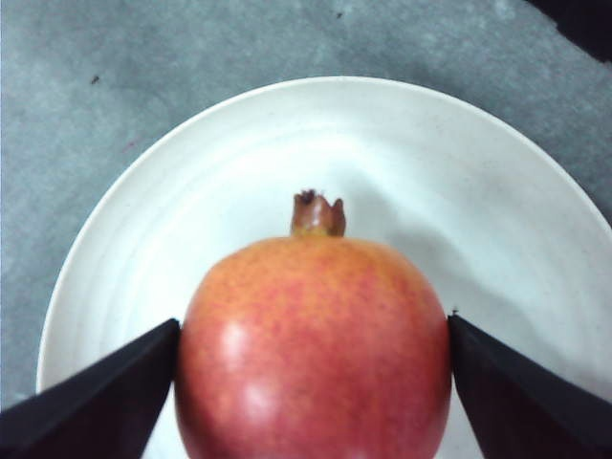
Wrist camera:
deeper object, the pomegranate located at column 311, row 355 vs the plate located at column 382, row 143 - The plate.
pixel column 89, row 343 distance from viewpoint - 16.1 centimetres.
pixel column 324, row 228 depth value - 11.7 centimetres.
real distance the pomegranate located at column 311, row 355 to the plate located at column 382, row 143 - 9.9 centimetres.
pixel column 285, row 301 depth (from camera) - 9.7 centimetres.
